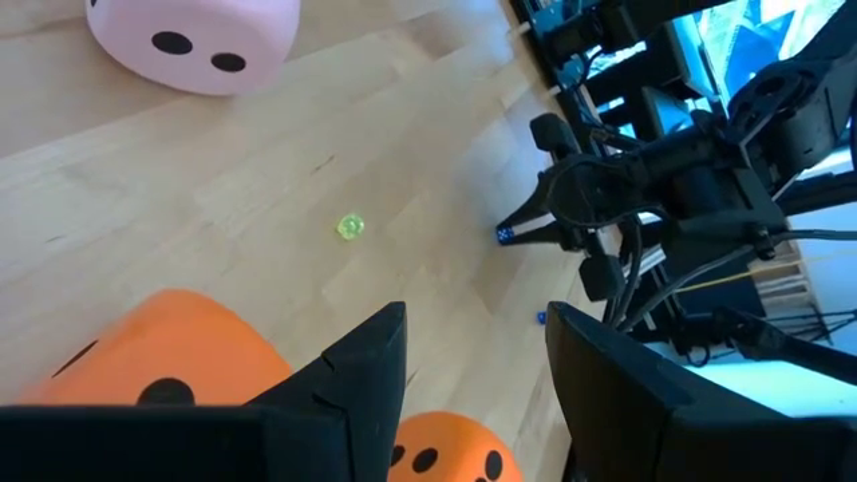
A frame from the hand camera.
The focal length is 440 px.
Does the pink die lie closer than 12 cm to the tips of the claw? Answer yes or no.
no
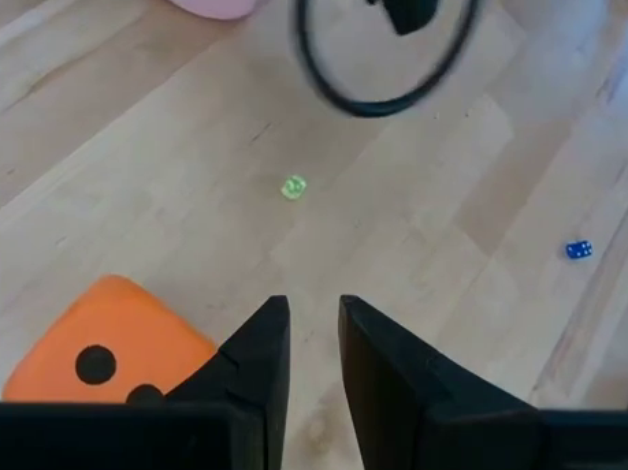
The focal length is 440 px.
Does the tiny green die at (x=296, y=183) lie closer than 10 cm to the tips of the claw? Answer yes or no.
no
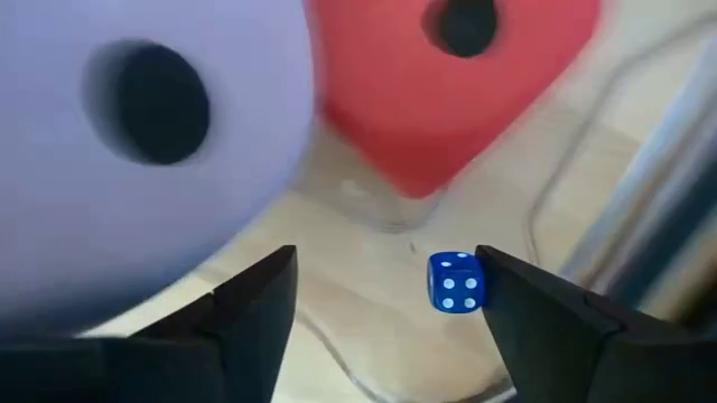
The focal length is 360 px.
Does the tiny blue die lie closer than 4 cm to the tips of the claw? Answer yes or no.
yes
